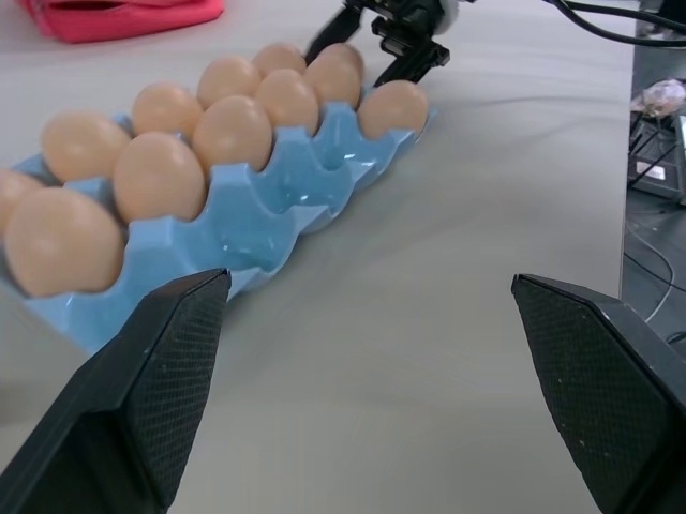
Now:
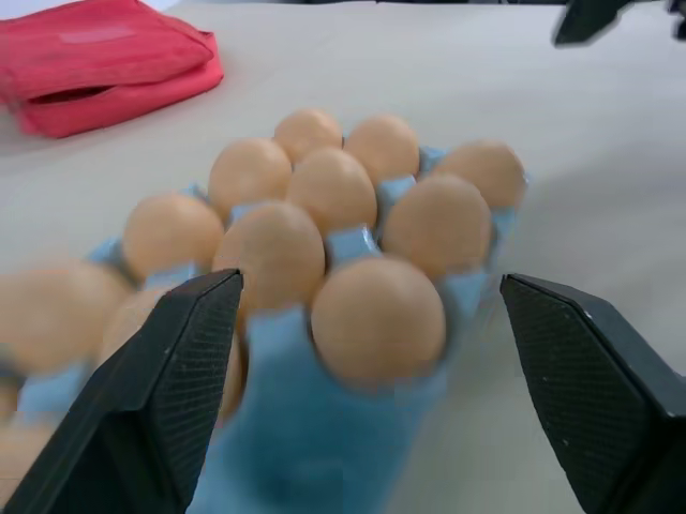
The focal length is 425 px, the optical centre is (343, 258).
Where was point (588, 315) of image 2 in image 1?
on the gripper
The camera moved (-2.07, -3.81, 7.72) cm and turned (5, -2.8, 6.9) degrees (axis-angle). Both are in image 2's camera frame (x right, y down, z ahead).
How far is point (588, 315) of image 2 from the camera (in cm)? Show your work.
In image 1: it moves with the camera, so can't triangulate
Estimated depth ≈ 7.2 cm
